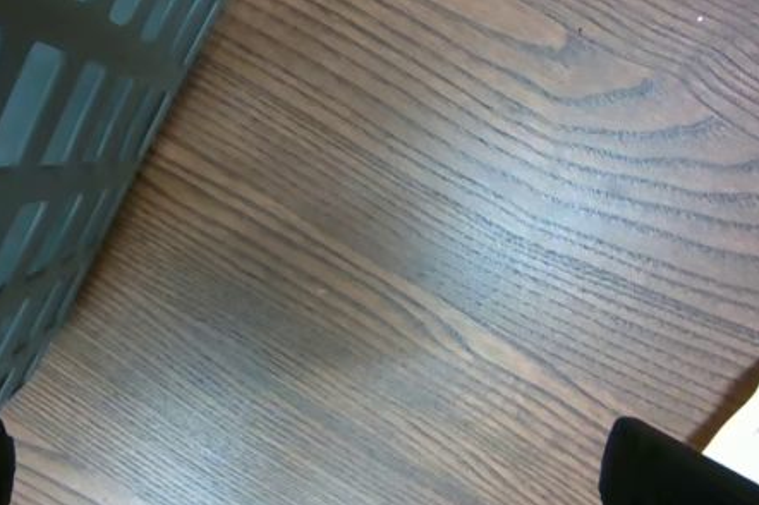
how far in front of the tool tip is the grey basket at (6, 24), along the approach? 2.8 centimetres along the approach axis.
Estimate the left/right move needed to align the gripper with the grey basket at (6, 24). 4.8 centimetres to the left, roughly.
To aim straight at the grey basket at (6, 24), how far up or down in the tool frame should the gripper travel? 6.6 centimetres up.
